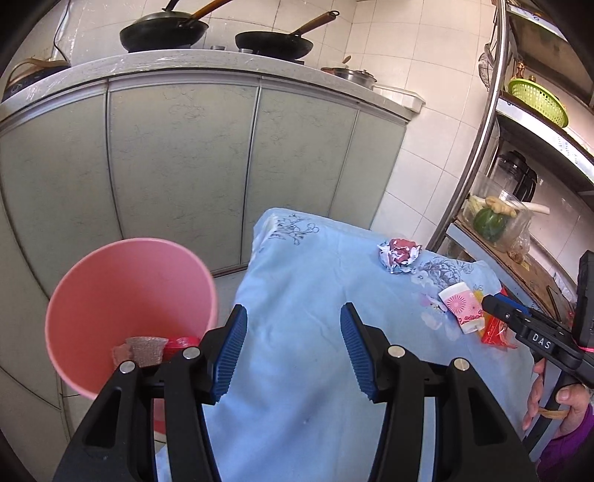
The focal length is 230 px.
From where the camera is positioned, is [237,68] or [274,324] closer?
[274,324]

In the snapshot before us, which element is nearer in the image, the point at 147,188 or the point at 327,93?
the point at 147,188

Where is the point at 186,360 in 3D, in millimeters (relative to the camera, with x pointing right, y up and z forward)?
(-39, -39, 69)

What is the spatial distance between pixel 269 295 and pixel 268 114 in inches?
21.22

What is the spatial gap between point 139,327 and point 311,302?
11.95 inches

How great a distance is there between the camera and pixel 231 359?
87 millimetres

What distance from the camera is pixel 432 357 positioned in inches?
8.77

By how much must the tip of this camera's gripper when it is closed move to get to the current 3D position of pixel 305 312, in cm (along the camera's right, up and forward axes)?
(1.2, -3.3, 11.7)

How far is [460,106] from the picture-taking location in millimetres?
642

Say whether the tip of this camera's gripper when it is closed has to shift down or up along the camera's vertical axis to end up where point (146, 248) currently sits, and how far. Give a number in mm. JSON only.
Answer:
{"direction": "up", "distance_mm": 39}

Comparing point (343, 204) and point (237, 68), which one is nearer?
point (237, 68)

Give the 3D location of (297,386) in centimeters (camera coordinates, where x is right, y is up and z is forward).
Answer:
(0.2, -12.0, 17.8)

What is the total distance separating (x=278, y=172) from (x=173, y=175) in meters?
0.330

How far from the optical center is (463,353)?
0.230 meters

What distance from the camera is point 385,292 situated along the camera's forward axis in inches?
11.70

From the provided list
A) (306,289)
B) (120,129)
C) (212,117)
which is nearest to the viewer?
(306,289)

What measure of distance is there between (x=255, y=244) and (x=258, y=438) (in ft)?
0.987

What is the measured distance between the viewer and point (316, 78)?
53.6 cm

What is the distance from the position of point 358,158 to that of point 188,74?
71.9 cm

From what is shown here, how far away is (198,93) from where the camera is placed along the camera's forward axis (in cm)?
42.1

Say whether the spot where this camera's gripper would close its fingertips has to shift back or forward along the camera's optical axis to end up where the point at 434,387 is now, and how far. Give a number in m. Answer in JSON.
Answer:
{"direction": "back", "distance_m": 0.070}

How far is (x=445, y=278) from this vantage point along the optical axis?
1.165ft

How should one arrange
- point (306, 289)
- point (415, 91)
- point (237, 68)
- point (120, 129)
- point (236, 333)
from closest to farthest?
point (236, 333), point (306, 289), point (120, 129), point (237, 68), point (415, 91)

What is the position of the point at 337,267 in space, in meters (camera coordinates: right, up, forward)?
(0.060, -0.023, 0.319)

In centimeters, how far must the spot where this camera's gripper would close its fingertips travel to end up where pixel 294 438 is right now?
11.5

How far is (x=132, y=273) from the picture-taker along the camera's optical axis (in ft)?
0.910

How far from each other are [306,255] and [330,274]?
0.042 meters
